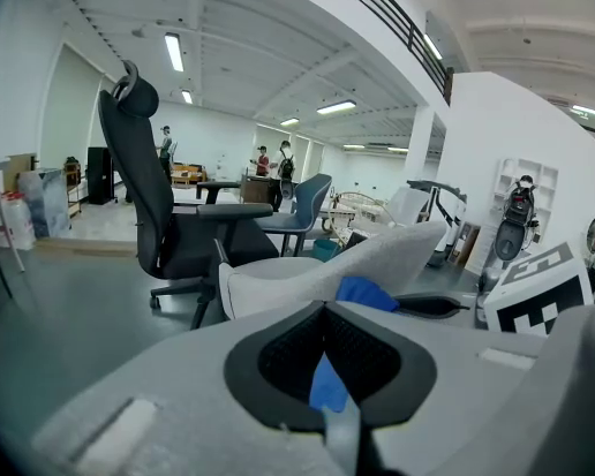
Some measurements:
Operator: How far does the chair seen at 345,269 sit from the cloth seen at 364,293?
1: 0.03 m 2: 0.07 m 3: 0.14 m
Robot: 1
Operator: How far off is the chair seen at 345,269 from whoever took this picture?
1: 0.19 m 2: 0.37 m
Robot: 1
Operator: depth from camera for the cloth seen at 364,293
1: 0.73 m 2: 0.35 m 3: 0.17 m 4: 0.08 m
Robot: 3
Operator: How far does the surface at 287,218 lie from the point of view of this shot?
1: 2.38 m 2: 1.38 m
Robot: 2
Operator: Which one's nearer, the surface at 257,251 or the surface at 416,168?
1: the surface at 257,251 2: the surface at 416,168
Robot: 1
